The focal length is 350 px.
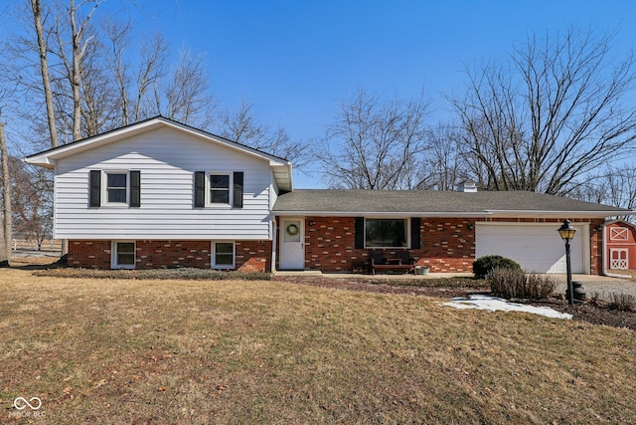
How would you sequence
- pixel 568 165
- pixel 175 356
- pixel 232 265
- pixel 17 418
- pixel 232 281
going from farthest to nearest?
pixel 568 165
pixel 232 265
pixel 232 281
pixel 175 356
pixel 17 418

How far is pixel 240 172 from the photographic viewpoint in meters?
11.6

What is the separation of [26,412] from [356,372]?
10.7 feet

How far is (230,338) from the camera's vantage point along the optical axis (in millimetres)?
5008

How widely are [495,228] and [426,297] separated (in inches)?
287

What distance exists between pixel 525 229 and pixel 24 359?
15236 mm

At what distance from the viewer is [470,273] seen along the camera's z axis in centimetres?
1339

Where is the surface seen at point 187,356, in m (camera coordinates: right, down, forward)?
(-1.64, 1.80, 4.41)

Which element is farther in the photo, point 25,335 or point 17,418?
point 25,335

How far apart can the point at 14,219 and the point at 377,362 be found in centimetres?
3575

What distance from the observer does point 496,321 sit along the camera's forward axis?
20.4 feet

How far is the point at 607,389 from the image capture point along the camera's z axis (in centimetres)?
394

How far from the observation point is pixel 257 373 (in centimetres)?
404

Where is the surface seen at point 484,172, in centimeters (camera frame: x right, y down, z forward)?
(1279, -305, 2706)

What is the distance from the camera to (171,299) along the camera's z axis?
7.10 meters

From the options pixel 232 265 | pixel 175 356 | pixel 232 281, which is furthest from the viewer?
pixel 232 265

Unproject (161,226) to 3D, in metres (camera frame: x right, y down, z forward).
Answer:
(-5.08, 0.45, 11.44)

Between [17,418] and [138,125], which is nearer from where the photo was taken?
[17,418]

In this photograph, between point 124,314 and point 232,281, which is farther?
point 232,281

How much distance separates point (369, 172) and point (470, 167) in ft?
26.1

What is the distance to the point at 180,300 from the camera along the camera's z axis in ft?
23.1

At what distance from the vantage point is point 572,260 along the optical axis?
13992mm

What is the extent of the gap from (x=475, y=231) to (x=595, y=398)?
10.6 metres
